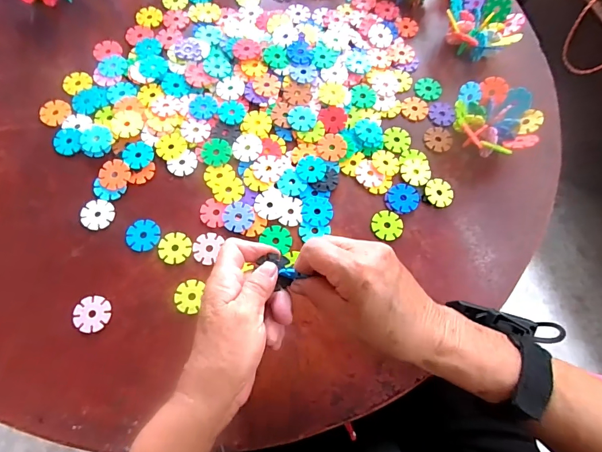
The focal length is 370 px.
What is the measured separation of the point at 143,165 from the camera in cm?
38.3

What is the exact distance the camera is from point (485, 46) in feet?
1.433

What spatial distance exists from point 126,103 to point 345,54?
25.8cm

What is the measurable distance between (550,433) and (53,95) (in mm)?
550

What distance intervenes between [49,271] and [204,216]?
15.1 cm

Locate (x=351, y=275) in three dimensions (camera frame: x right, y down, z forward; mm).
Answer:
(33, 32, 241)

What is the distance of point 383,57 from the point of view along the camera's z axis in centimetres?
45.0

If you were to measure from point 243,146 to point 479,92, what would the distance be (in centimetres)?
26.4

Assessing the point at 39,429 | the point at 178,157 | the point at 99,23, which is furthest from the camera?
the point at 99,23

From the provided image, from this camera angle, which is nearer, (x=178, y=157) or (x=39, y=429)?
(x=39, y=429)

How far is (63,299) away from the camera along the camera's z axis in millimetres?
333

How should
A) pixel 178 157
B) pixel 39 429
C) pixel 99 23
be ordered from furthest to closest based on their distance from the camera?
pixel 99 23, pixel 178 157, pixel 39 429

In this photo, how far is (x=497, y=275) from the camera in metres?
0.367

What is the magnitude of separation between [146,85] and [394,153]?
0.949ft

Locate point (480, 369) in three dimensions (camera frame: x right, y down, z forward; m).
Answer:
(0.119, 0.095, 0.245)

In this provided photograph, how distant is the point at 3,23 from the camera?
1.428 feet

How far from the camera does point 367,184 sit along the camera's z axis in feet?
1.297

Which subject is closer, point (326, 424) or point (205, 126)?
point (326, 424)

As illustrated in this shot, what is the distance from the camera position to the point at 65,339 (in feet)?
1.054

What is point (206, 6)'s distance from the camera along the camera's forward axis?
45.9cm

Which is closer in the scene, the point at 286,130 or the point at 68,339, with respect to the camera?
the point at 68,339

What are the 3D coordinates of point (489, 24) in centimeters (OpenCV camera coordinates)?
(22.5, -24.0, 44.6)

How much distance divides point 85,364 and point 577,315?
101.7 cm
